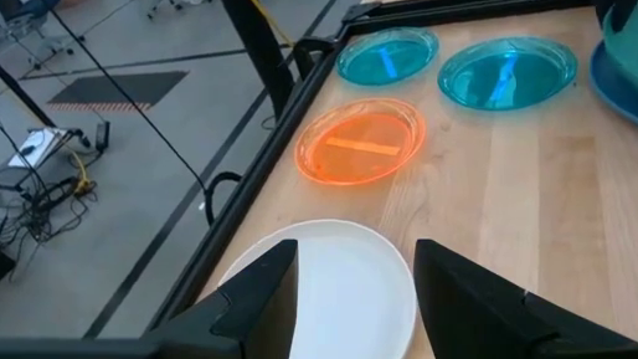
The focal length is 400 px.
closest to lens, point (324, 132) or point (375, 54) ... Point (324, 132)
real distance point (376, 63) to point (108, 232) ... 186 cm
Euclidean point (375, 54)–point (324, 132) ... 19 cm
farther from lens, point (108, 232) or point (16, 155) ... Point (16, 155)
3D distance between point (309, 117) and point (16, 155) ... 275 cm
